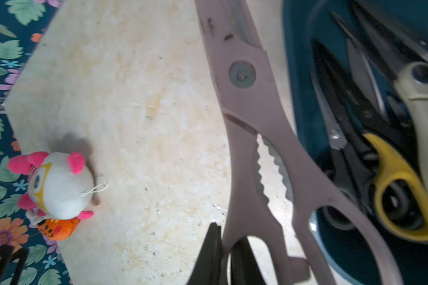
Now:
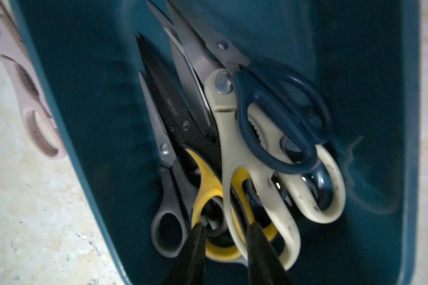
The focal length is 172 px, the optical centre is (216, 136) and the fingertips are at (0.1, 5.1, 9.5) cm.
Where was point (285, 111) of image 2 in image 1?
out of view
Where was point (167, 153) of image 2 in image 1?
[337, 138]
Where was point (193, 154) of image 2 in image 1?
[376, 139]
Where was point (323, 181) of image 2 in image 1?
out of view
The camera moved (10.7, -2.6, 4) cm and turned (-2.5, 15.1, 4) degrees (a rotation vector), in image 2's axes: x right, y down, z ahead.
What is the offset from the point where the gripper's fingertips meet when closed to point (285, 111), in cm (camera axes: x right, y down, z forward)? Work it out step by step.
Same point in image 1: out of view, so can't triangulate
Depth by eye ≈ 10.1 cm
Right of the camera ≈ 4.1 cm
Down from the camera ≈ -1.3 cm
From the fingertips = (right, down, depth) − fingertips = (4.1, -1.3, 10.1) − (0.1, 5.1, 9.5) = (4.0, -6.4, 0.6) cm
Would closing now pinch that exact spot? no
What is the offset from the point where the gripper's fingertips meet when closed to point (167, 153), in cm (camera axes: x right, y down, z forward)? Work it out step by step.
Same point in image 1: (337, 138)
Lens distortion: small
Without the rotation = (337, 138) rotated by (2.5, -15.1, -4) degrees = (278, 125)
Parallax in x = 278 − 167 = 111 px
Pixels from centre = 278 − 216 = 62 px
Depth = (focal length × move right − pixels from centre × move ahead) ÷ parallax = (172 × 10.7 − 62 × 4) ÷ 111 = (1840.4 − 248) ÷ 111 = 1592.4 ÷ 111 = 14.3 cm
Right of the camera = (x − centre x) × depth ÷ focal length = (167 − 216) × 14.3 ÷ 172 = -4.1 cm
Down from the camera = (y − centre y) × depth ÷ focal length = (153 − 136) × 14.3 ÷ 172 = 1.4 cm
From the fingertips = (right, down, depth) − fingertips = (-4.1, 1.4, 14.3) − (0.1, 5.1, 9.5) = (-4.2, -3.7, 4.8) cm
Would closing now pinch that exact spot? no
